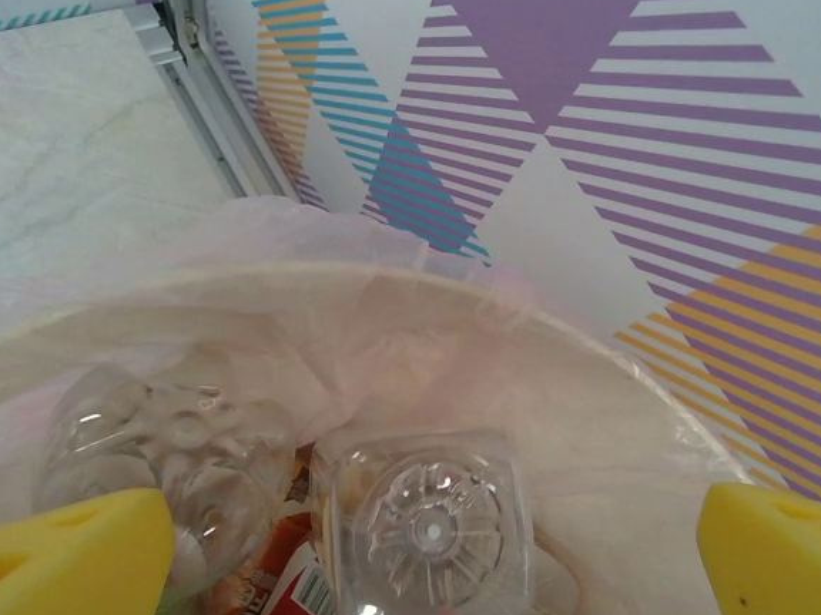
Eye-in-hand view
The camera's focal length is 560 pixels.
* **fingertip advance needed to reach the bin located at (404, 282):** 6.8 cm.
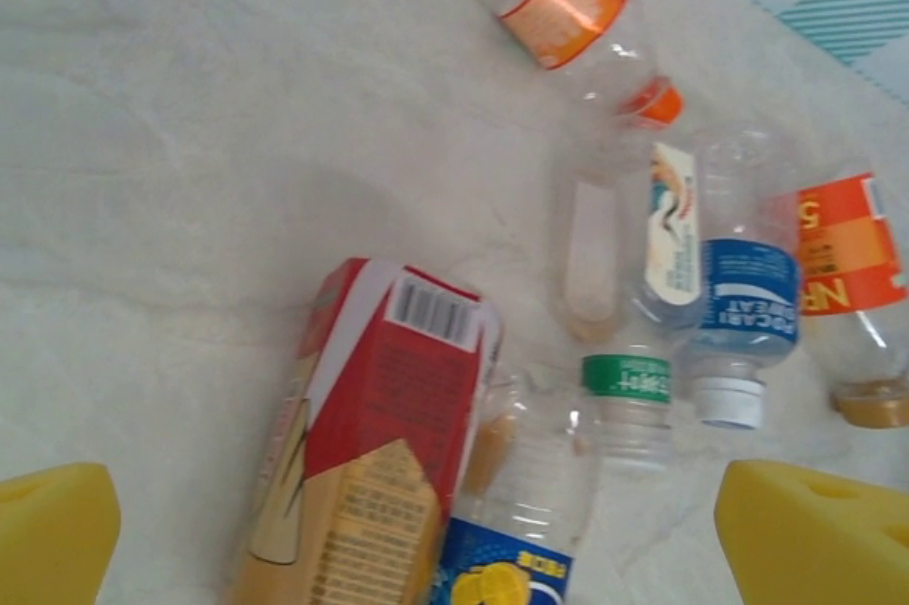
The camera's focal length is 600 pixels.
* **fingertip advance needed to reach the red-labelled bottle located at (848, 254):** 23.9 cm.
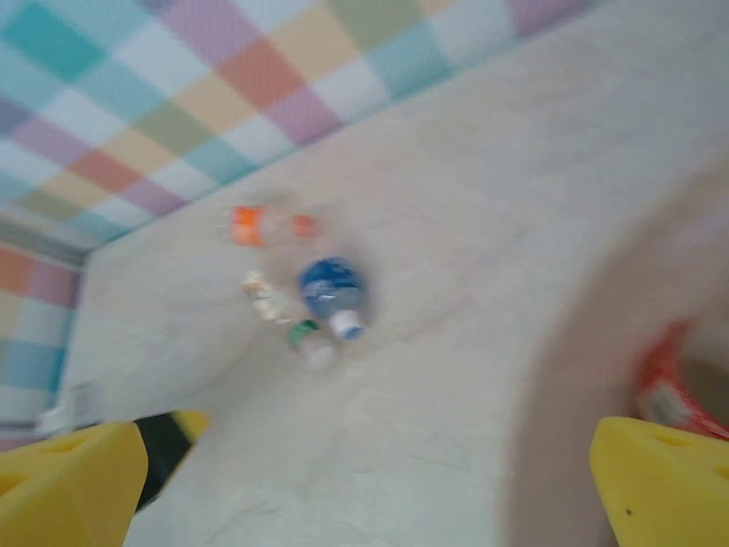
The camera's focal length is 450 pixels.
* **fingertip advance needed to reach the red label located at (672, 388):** 10.2 cm.
